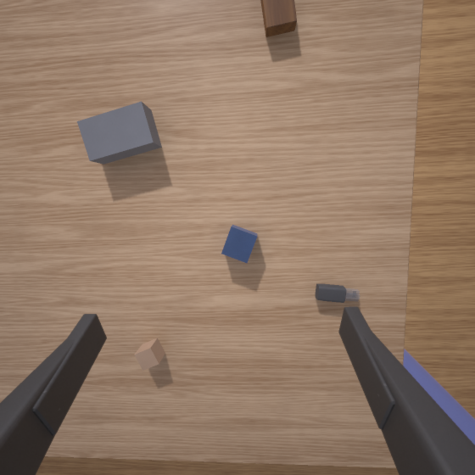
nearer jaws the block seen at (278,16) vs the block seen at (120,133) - The block seen at (120,133).
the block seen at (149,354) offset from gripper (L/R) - Left 93 millimeters.
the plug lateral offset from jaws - Right 112 millimeters.
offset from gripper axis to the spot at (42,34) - Left 197 millimeters / up 133 millimeters.
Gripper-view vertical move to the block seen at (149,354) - Down.
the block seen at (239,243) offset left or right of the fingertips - Right 9 millimeters.
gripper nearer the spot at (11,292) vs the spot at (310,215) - The spot at (310,215).
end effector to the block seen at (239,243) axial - 153 millimeters.
